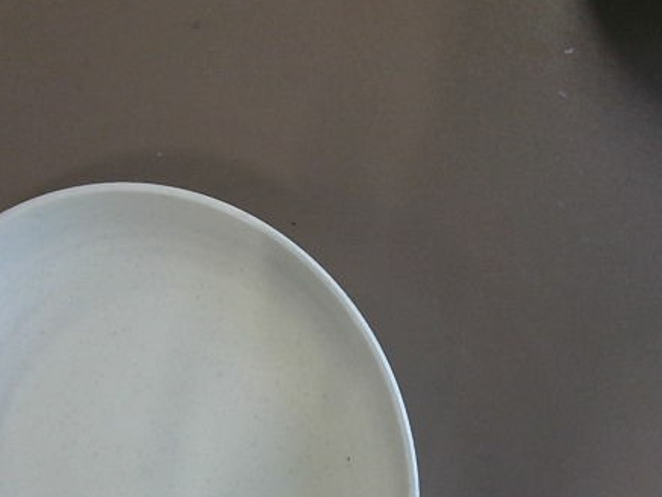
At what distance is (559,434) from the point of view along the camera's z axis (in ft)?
0.75

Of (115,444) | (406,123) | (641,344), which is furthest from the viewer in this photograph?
(115,444)

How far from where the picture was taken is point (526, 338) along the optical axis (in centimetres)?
23.4

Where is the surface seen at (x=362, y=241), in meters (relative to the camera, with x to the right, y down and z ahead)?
(0.011, -0.002, 0.248)

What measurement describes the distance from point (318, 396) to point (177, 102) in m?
0.12

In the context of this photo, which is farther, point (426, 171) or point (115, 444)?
point (115, 444)

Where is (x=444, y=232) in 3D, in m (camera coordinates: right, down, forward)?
(0.039, -0.006, 0.241)

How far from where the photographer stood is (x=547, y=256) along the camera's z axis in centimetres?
23.3

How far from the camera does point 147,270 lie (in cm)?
26.4

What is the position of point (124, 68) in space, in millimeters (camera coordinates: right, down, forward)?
(-76, -67, 271)

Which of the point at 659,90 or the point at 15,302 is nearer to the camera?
the point at 659,90

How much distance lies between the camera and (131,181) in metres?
0.27

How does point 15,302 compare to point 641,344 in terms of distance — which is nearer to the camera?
point 641,344

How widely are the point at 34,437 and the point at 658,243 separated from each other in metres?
0.24

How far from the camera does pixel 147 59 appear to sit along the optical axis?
269 millimetres

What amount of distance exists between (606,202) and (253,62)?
5.26 inches

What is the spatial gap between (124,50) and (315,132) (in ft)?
0.26

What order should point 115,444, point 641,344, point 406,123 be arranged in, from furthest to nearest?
1. point 115,444
2. point 406,123
3. point 641,344

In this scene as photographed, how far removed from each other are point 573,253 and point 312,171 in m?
0.10

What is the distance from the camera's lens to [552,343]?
23.2cm

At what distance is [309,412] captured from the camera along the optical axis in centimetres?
24.8

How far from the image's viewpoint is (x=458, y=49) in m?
0.24

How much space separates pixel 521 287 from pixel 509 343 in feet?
0.07
